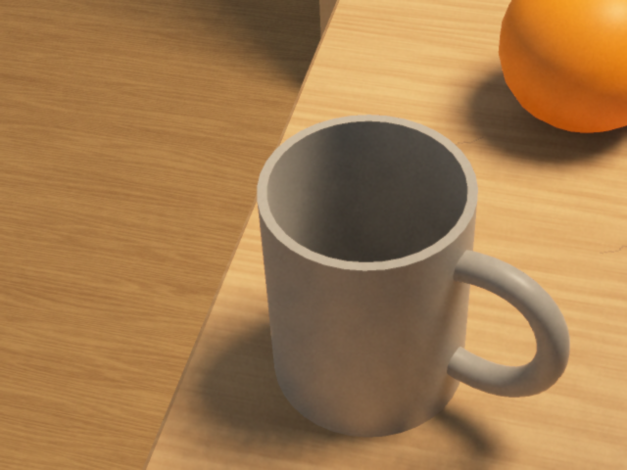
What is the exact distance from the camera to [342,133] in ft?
1.26

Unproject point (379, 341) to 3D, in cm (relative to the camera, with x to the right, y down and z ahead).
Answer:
(2.0, 3.2, 36.1)

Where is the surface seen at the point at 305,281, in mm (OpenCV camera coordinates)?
(-2, 13, 350)

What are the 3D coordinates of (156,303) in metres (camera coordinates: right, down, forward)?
(-0.215, 0.093, 1.648)

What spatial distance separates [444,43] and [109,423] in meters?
1.07

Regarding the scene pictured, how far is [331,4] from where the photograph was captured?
176.5cm

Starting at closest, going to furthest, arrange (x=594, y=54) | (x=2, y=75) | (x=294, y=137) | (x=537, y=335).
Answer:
(x=537, y=335) < (x=294, y=137) < (x=594, y=54) < (x=2, y=75)

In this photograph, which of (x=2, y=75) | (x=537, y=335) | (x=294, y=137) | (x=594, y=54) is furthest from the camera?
(x=2, y=75)

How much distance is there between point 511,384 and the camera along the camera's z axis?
376 mm

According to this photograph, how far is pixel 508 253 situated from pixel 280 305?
116 mm

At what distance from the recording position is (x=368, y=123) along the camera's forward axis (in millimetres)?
381

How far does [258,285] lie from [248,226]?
0.03 metres

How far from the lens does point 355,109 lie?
1.675 ft

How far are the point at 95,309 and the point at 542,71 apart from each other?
1.26 meters

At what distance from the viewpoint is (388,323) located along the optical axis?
1.166 ft

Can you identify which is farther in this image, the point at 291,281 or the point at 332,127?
the point at 332,127

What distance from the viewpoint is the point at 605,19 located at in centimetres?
44.7

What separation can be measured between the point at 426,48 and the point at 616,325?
16.9cm

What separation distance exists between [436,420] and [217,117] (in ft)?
5.04

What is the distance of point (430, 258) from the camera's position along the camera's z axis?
34.1cm

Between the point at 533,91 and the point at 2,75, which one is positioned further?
the point at 2,75

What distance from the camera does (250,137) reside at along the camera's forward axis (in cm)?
187.0
